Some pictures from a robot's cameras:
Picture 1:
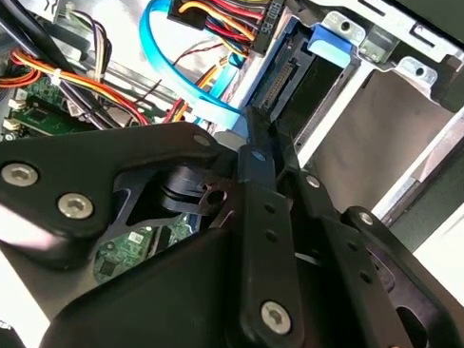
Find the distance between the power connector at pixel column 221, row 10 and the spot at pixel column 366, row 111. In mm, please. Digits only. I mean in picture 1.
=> 166
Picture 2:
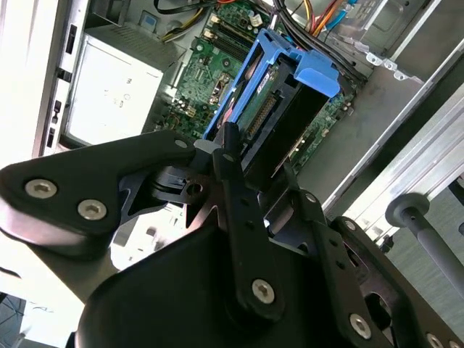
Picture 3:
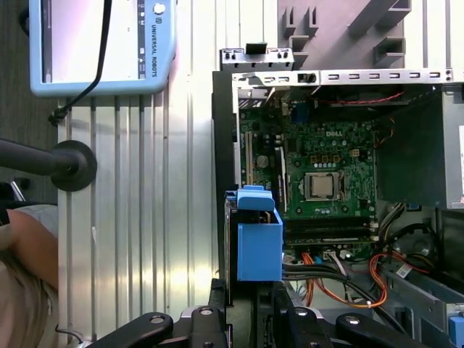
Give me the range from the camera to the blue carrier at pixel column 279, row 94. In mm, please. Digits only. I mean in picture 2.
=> 128
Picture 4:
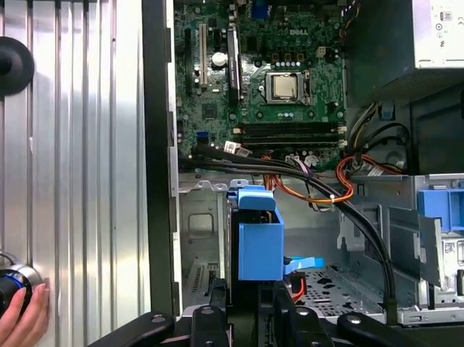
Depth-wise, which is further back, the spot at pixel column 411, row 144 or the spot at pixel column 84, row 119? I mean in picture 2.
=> spot at pixel column 411, row 144
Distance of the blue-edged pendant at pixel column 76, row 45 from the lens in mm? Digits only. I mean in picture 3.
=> 446
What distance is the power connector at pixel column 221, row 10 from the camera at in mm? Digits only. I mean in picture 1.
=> 137
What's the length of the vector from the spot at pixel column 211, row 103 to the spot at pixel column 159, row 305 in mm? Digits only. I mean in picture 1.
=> 99
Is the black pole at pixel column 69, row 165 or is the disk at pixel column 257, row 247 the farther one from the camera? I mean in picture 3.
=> black pole
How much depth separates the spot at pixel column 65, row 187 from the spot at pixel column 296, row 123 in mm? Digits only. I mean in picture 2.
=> 60
